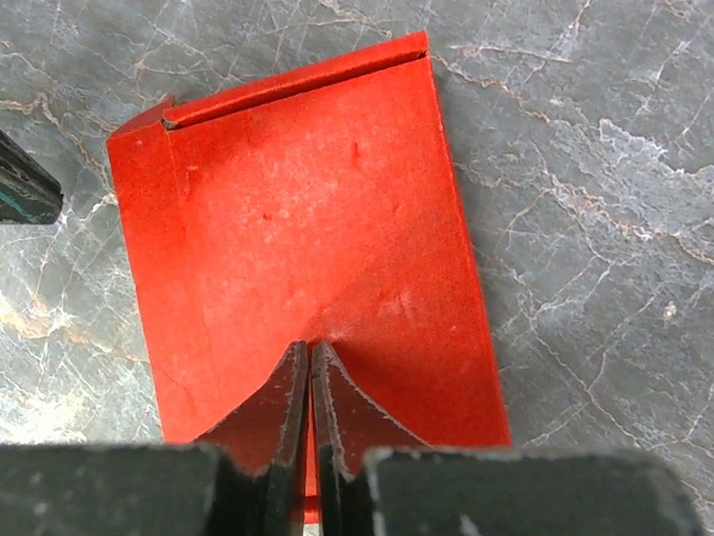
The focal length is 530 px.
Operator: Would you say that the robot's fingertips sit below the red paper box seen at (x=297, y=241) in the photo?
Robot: yes
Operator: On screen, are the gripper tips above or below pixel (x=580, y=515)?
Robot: above
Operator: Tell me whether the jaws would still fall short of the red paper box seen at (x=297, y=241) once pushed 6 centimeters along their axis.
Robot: no
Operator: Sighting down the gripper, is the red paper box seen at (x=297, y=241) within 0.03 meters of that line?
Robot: yes
